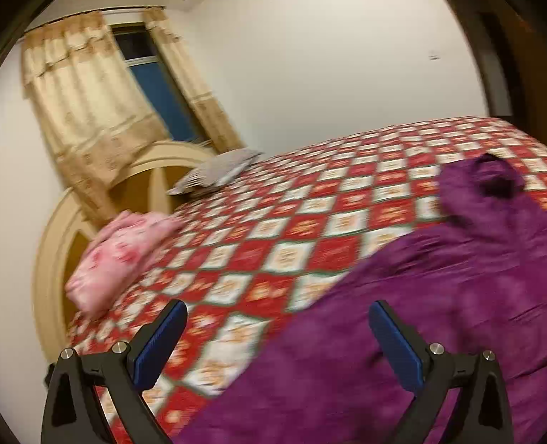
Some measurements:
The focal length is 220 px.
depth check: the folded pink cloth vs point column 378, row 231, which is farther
The folded pink cloth
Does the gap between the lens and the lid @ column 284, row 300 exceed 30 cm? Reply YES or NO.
I can't see the lid here.
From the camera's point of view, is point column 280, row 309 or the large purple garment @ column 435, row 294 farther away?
Point column 280, row 309
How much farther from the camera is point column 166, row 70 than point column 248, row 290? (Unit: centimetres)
Approx. 101.0 cm
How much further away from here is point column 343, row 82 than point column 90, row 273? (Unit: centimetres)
Approx. 90.4 cm
